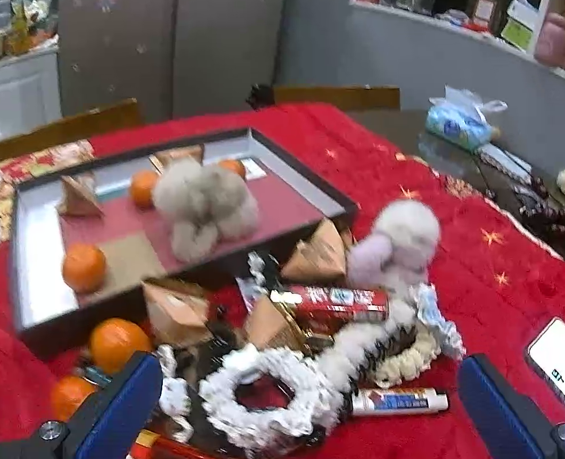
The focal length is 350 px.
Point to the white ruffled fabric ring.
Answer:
(262, 397)

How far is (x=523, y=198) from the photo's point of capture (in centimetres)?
52.1

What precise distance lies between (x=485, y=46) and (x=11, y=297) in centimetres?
106.3

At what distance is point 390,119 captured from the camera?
0.743 m

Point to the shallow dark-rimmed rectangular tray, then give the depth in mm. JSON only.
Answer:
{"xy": [306, 178], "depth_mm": 391}

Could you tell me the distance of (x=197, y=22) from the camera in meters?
1.142

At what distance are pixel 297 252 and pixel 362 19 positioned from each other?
1130 millimetres

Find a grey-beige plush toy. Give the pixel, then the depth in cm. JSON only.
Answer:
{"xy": [205, 206], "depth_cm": 29.5}

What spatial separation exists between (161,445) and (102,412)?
0.302ft

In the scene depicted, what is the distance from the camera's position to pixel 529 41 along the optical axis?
0.651 metres

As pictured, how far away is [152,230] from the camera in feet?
1.063

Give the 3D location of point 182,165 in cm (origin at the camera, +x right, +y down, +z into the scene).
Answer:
(-8.7, -5.6, 29.5)

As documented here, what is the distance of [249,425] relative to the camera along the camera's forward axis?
15.0 cm

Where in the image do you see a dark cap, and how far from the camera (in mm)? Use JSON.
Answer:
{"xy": [401, 403], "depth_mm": 205}

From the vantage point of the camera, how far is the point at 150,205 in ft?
1.129

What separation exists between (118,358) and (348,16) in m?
1.305

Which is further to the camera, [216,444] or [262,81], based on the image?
[262,81]

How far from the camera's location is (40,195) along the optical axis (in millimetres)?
330

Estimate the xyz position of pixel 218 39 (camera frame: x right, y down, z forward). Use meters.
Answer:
(-0.260, -0.746, 1.230)

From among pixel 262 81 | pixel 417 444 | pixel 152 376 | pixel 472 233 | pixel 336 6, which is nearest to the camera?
pixel 152 376

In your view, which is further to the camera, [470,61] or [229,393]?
[470,61]
